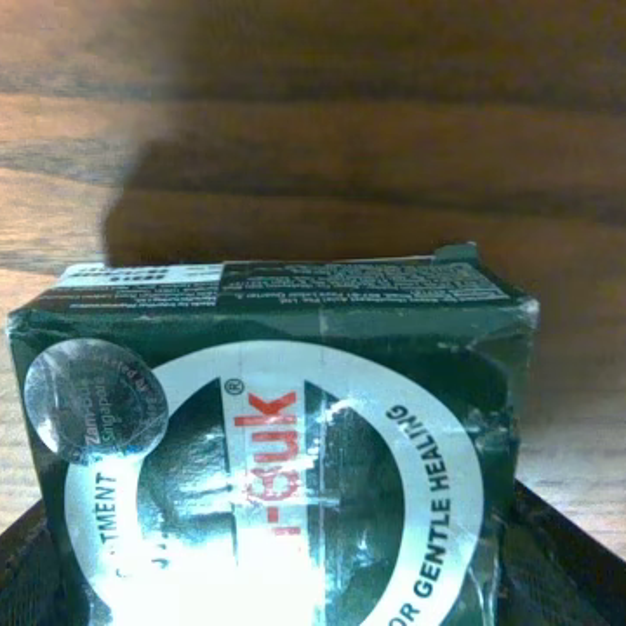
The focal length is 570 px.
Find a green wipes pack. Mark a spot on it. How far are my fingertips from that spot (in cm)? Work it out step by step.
Where the fingertips would meet: pixel (256, 517), depth: about 9.5 cm
Green wipes pack: pixel (272, 400), depth: about 6.6 cm
Forward = object depth - fingertip depth = 6.6 - 9.5 = -2.9 cm
Right of the fingertips: about 0.2 cm
Down from the fingertips: about -2.4 cm
Distance = sqrt(forward^2 + right^2 + down^2) = sqrt((-2.9)^2 + 0.2^2 + (-2.4)^2) = 3.8 cm
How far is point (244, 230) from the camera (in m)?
0.090
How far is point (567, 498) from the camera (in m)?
0.098
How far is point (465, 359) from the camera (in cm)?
6.3
